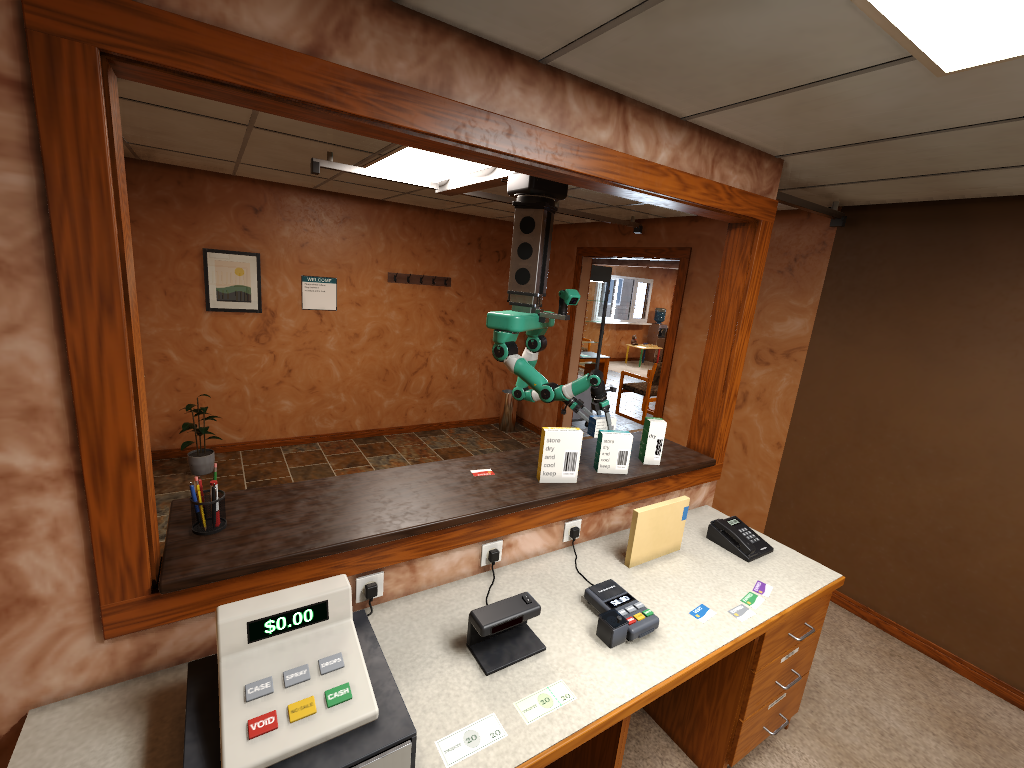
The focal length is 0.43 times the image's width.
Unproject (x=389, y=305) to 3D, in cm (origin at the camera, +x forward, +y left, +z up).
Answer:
(478.9, 126.6, 81.1)

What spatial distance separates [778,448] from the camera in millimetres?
3217

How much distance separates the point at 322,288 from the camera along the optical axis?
4.401 metres

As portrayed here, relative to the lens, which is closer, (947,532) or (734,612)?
(734,612)

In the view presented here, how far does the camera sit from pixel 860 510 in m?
2.820

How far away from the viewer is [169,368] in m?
3.922

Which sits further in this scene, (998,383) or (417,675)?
(998,383)

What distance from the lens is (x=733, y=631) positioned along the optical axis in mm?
1480

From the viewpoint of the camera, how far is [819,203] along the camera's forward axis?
280.9cm

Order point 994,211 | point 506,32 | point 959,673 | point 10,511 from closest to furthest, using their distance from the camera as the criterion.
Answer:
point 10,511
point 506,32
point 994,211
point 959,673

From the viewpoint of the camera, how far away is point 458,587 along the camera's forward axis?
156.4cm

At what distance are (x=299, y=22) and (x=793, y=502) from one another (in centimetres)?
357.1

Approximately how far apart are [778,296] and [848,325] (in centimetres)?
47.7

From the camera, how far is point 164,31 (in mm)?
872

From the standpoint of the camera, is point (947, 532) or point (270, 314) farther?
point (270, 314)

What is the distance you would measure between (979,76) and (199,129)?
3145 mm

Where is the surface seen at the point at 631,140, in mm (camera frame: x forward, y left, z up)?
(1543, -398, 811)

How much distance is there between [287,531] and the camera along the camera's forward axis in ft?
4.314

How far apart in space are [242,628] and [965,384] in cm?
328.8

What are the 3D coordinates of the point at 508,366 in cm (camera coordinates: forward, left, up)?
(218.6, 1.7, 8.3)

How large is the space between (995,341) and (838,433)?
871mm

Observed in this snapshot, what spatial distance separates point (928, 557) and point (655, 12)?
3.073 m

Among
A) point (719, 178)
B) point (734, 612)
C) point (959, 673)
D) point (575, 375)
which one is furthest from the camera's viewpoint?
point (575, 375)
